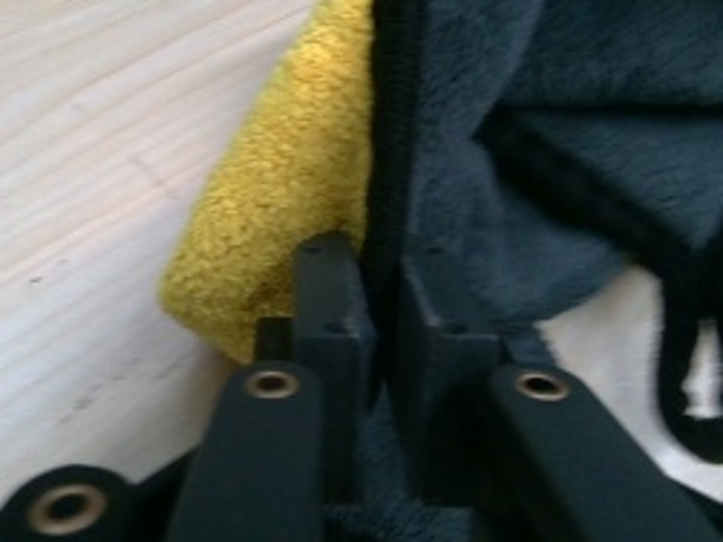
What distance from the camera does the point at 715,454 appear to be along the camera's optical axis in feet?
0.449

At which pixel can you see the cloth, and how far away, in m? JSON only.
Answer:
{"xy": [591, 113], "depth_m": 0.168}

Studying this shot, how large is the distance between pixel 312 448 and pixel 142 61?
16.8 centimetres

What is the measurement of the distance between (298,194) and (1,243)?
90 mm

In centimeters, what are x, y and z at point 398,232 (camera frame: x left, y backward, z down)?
(-0.5, -9.6, -0.6)

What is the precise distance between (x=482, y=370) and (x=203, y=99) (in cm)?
14.4

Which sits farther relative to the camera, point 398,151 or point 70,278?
point 70,278

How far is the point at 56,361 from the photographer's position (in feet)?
0.451

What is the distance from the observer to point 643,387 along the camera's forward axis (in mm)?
170

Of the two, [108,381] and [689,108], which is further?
[689,108]

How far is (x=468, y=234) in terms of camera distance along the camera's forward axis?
0.457ft

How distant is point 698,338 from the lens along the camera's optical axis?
6.01 inches

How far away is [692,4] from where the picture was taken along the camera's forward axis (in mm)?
156

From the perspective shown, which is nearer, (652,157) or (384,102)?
(384,102)

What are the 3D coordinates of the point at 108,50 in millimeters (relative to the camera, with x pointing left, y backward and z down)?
(81, -191, -70)

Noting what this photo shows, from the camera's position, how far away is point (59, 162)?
16.5 centimetres

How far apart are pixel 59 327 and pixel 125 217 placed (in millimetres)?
34

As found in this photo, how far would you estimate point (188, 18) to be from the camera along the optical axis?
20.7 cm
